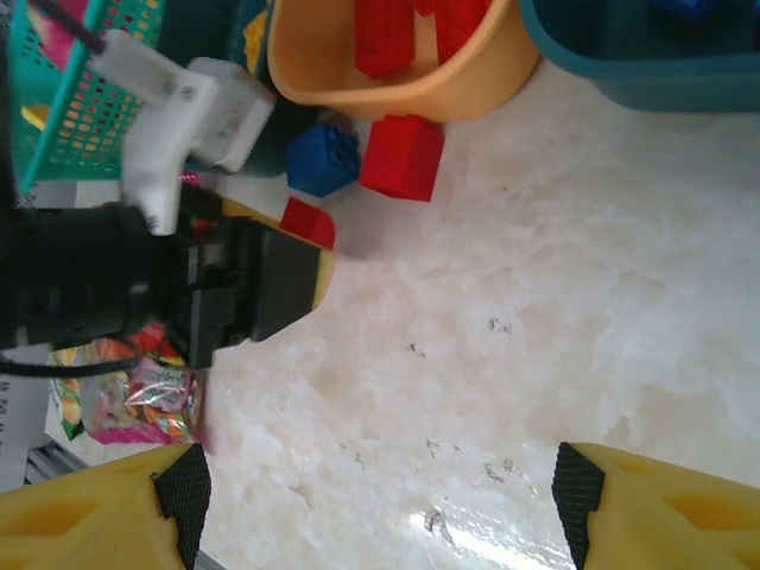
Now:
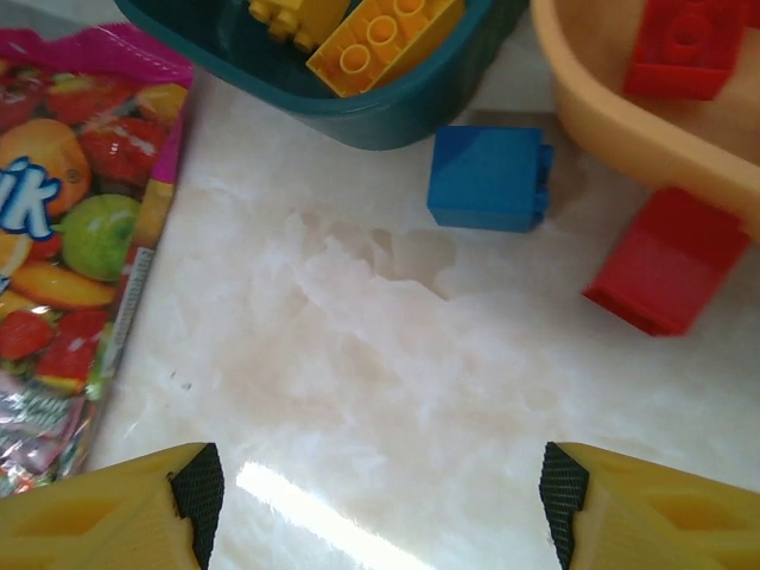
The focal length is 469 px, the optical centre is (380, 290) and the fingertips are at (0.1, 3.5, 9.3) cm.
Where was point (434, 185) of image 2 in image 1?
[288, 174]
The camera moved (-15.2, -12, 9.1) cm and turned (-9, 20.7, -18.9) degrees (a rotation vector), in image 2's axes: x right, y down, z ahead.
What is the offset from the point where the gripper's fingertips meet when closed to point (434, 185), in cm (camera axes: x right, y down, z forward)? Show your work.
Match in image 1: (288, 174)
Lens distortion: small
With the camera's turn undone = (288, 174) rotated by (9, -20.7, 18.9) degrees = (149, 9)
Parallax in x = 149 - 434 = -285 px
Pixels from centre = 149 - 380 = -231 px
Depth = (focal length * move right - pixels from centre * move ahead) / parallax = (469 * (-15.2) - (-231) * 9.1) / (-285) = (-7128.8 - (-2102.1)) / (-285) = -5026.7 / (-285) = 17.6 cm
Right of the camera = (x - centre x) * depth / focal length = (434 - 380) * 17.6 / 469 = 2.0 cm
Down from the camera = (y - centre y) * depth / focal length = (185 - 290) * 17.6 / 469 = -3.9 cm
Offset = (right, down, depth) - fingertips = (2.0, -3.9, 17.6) - (0.1, 3.5, 9.3) = (1.9, -7.4, 8.3) cm
Between the fingers? no
